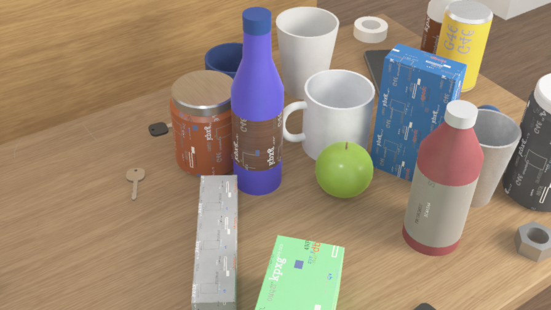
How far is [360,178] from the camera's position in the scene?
2.459 feet

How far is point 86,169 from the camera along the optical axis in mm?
821

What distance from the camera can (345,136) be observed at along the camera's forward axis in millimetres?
804

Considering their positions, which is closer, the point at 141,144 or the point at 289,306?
the point at 289,306

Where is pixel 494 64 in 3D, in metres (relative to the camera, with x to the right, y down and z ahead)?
(0.892, -0.368, 2.631)

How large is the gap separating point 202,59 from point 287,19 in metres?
0.350

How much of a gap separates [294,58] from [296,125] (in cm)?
9.3

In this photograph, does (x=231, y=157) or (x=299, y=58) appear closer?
(x=231, y=157)

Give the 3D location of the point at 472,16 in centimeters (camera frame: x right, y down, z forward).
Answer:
(27.1, -19.0, 88.8)

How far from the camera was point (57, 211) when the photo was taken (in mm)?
764

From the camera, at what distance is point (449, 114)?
624 millimetres

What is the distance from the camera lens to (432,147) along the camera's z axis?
25.47 inches

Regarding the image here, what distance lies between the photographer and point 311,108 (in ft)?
2.617

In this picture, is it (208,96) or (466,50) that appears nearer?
(208,96)

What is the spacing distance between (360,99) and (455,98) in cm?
15.2

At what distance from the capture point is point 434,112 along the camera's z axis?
0.733m

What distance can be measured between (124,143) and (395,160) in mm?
357
